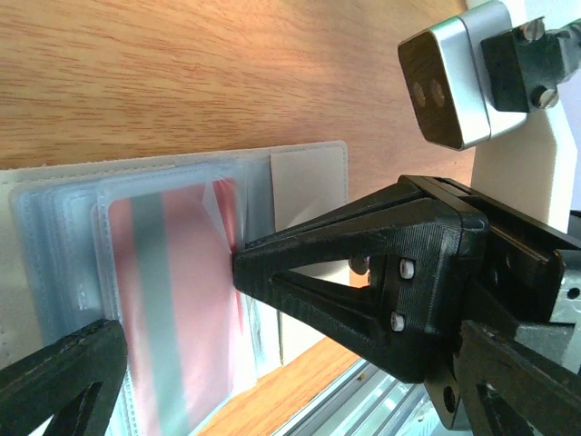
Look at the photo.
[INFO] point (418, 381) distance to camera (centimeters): 13
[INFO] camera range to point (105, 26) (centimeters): 10
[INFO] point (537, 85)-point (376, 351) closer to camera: point (537, 85)
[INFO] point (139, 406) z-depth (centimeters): 11
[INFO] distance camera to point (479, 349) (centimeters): 8
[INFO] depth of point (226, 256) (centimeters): 14
